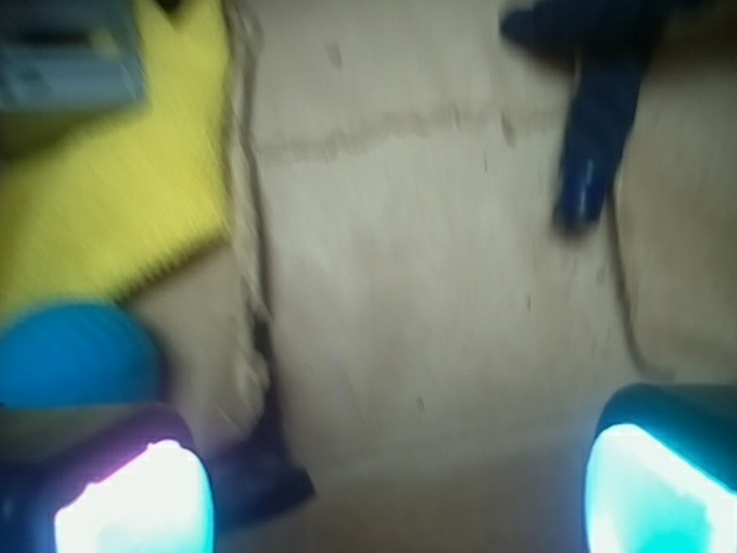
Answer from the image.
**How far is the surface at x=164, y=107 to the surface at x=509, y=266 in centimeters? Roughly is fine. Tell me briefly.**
Just about 12 centimeters.

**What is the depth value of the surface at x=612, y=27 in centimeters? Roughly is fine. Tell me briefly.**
Depth: 17 centimeters.

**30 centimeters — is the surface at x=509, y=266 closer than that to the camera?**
yep

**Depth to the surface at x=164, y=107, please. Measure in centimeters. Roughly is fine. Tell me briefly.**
Roughly 16 centimeters.

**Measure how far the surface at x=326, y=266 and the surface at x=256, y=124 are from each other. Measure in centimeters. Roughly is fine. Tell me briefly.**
About 6 centimeters.

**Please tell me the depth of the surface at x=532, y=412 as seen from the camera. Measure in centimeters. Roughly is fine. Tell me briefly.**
Close to 16 centimeters.

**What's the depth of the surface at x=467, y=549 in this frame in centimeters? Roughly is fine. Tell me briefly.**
16 centimeters from the camera.

